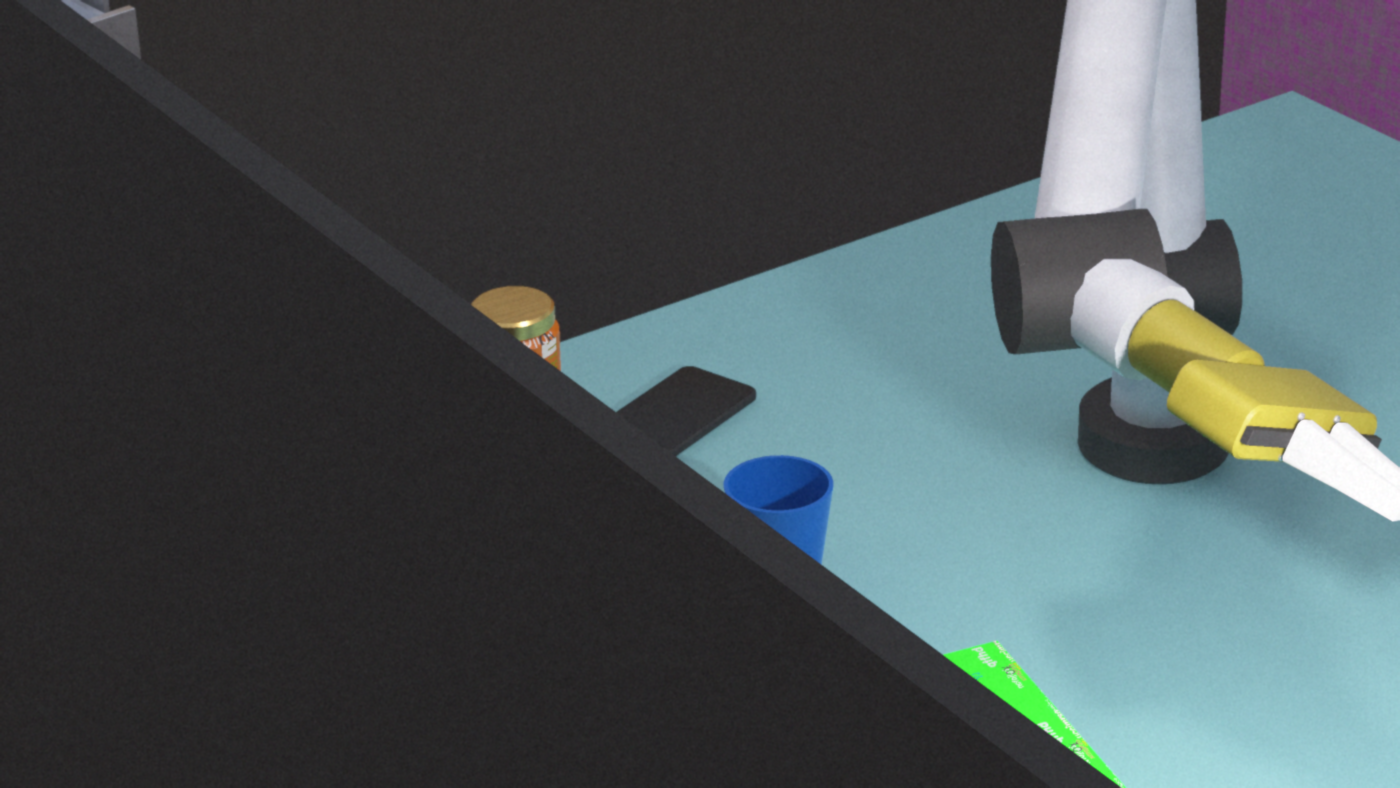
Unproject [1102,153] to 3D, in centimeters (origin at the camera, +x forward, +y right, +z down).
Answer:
(197.3, 24.9, -14.9)

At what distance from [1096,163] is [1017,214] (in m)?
0.658

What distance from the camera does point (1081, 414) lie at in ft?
7.482

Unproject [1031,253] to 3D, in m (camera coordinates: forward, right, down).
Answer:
(1.914, 0.199, -0.084)

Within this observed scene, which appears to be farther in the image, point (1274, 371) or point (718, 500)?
point (1274, 371)

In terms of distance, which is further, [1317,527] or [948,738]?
[1317,527]

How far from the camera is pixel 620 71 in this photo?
4811 millimetres

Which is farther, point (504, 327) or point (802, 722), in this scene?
point (504, 327)

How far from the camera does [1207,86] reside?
4717 mm

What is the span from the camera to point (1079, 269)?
1.914 meters

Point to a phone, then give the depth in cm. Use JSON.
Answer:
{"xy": [687, 407], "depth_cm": 234.8}

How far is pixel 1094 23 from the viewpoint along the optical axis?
6.687 ft

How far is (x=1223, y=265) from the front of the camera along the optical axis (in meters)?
2.197

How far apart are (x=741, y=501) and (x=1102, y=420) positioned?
295 millimetres

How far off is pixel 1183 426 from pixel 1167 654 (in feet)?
0.777

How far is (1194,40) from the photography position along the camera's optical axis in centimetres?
218.9

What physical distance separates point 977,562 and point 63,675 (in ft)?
2.018

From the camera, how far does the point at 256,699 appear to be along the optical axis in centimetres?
177.5
